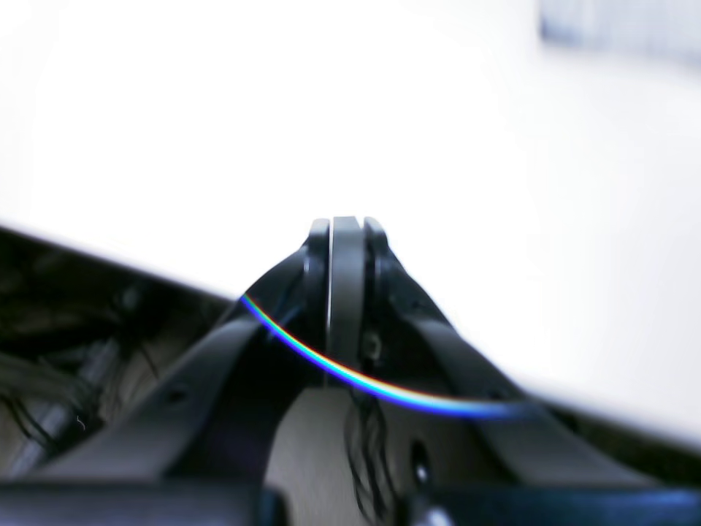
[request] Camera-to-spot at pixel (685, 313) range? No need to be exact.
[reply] 16 cm.
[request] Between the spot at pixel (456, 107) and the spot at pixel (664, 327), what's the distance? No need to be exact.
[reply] 13 cm.
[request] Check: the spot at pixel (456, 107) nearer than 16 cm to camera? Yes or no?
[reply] No.
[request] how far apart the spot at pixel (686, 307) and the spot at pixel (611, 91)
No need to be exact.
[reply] 11 cm.
